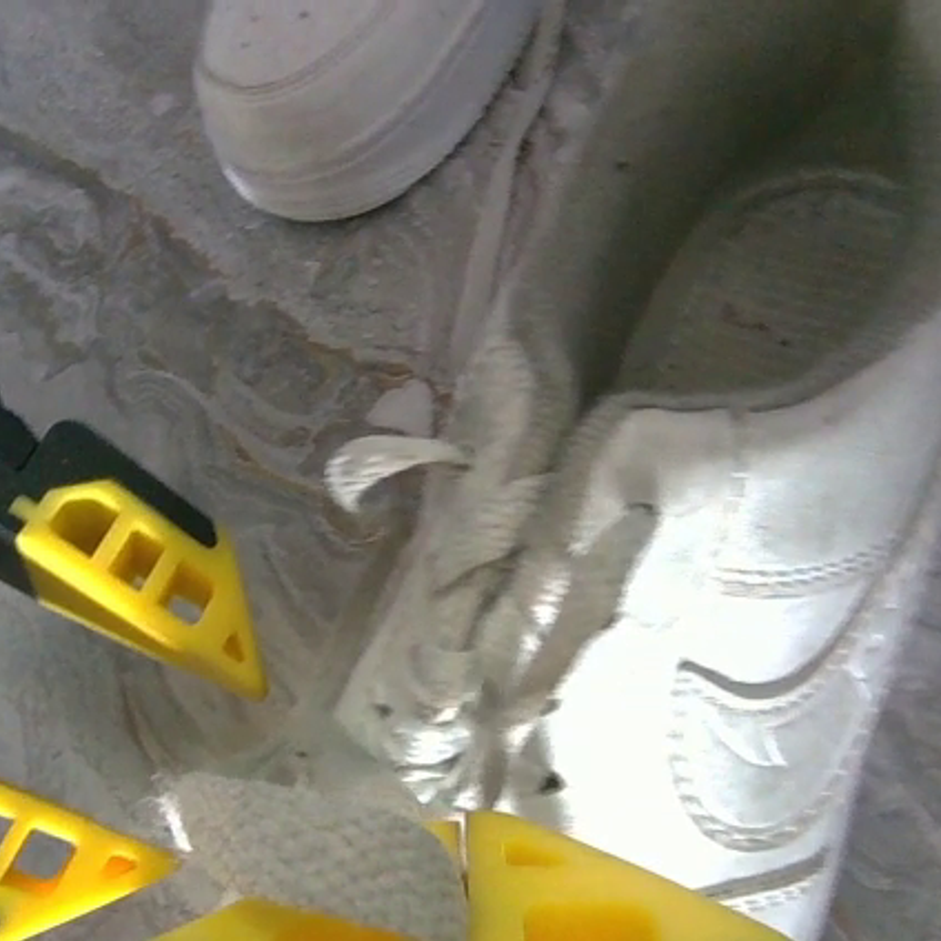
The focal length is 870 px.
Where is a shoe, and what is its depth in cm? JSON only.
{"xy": [338, 100], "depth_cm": 23.4}
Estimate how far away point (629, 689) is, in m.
0.11
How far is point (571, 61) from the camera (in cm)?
26.6
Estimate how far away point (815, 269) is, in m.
0.18
